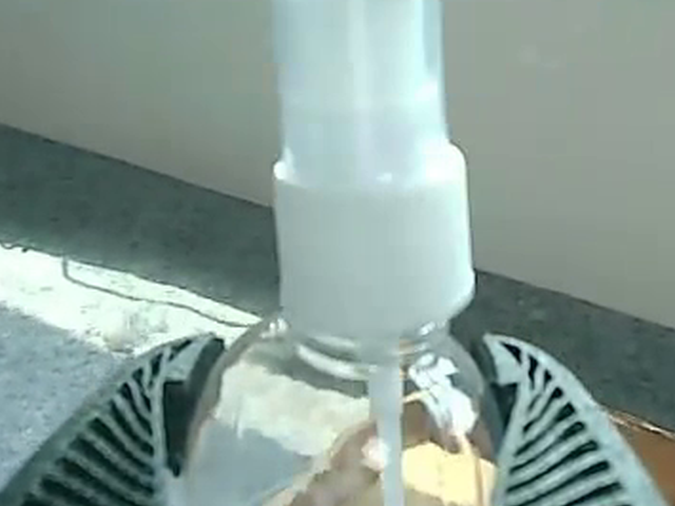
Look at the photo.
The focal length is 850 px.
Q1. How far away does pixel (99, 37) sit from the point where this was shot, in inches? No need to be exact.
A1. 24 in.

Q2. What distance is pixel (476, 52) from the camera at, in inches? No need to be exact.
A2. 19 in.

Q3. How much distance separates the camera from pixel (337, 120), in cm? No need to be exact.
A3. 10 cm.

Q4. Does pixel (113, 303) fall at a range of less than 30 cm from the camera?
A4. No.

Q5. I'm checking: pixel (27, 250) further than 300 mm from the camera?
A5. Yes.

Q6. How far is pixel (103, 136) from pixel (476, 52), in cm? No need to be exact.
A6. 30 cm.

